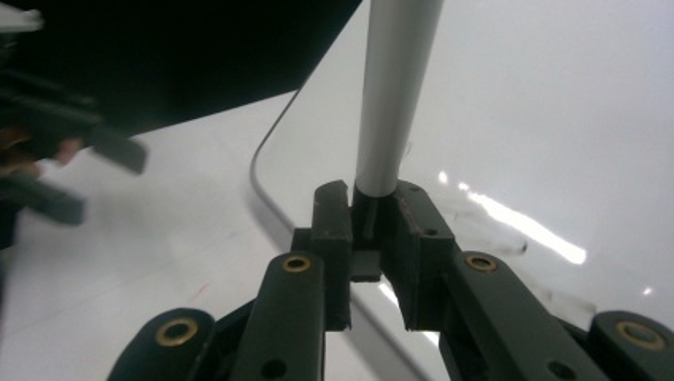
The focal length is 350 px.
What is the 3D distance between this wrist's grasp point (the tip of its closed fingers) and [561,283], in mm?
91

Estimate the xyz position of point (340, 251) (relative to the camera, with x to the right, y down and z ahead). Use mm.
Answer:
(1, 14, 77)

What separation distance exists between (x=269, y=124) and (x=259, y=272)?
242 millimetres

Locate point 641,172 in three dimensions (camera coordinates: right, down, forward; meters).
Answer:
(0.120, -0.007, 0.135)

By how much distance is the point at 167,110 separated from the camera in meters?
0.471

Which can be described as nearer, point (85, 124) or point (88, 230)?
point (85, 124)

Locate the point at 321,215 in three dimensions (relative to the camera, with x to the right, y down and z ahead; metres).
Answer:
(-0.004, 0.006, 0.087)

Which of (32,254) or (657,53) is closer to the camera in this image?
(657,53)

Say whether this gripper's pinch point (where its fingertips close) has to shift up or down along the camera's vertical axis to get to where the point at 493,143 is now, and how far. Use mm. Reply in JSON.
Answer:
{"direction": "up", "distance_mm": 30}

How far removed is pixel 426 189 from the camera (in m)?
0.190

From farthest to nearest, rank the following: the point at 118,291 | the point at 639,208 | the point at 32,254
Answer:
1. the point at 32,254
2. the point at 118,291
3. the point at 639,208

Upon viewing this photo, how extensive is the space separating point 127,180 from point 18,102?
0.456 ft

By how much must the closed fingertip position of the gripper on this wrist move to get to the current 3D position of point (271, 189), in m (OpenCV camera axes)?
(-0.060, -0.007, 0.157)

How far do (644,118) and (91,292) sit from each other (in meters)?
0.336

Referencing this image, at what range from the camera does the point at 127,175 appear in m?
0.363

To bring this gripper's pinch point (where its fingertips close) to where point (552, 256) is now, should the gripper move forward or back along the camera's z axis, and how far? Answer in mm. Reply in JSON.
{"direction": "forward", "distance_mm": 31}

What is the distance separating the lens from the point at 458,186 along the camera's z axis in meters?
0.179

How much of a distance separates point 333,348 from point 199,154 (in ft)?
0.909

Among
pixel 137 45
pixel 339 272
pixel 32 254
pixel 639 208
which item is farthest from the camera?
pixel 137 45

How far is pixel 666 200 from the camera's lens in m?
0.128

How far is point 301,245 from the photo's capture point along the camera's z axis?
0.085 m

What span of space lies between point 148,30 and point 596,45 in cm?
46.0

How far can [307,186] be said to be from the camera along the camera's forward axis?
0.246m

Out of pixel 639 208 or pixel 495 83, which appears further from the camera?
pixel 495 83

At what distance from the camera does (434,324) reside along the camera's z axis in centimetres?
7.8

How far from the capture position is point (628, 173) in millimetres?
138

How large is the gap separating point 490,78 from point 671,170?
0.092 meters
